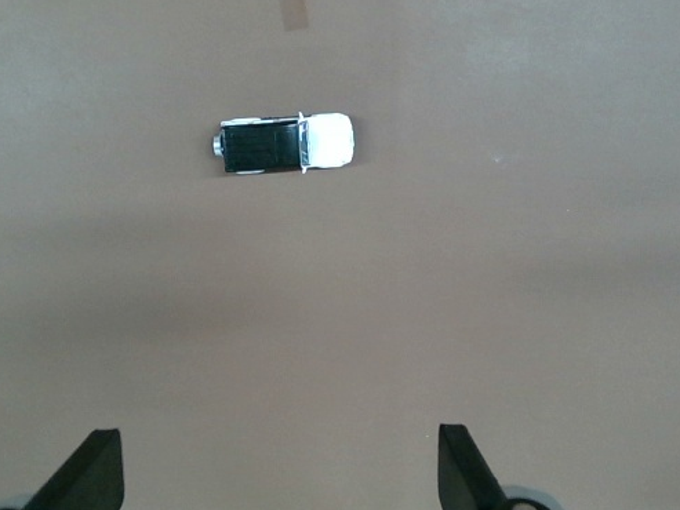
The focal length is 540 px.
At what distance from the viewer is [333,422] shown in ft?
1.992

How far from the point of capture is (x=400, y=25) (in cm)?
50.2

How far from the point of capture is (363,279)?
0.566 meters

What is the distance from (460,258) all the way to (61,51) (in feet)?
1.463

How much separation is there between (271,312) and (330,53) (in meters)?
0.271

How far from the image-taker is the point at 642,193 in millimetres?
551

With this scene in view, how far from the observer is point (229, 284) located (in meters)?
0.562

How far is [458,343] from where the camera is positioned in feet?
1.929

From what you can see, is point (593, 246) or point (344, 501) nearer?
point (593, 246)

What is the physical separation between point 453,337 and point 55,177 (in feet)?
1.463

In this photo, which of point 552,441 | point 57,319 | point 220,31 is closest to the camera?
point 220,31

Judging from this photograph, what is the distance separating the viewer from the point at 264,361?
58.5 cm

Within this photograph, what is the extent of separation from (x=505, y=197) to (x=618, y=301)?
0.170m

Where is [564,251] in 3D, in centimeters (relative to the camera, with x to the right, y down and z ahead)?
(23.3, -0.4, 56.5)

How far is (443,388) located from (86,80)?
19.29 inches

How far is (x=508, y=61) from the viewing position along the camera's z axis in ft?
1.685

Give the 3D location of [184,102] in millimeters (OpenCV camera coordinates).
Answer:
(-153, -150, 513)

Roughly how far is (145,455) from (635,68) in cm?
65.9

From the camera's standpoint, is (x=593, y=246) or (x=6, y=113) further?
(x=593, y=246)

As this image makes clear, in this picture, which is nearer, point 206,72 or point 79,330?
point 206,72

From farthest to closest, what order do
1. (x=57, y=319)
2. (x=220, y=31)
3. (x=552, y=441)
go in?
(x=552, y=441) → (x=57, y=319) → (x=220, y=31)

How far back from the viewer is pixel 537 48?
20.13 inches

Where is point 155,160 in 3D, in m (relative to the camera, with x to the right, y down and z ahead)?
(-0.186, -0.095, 0.525)
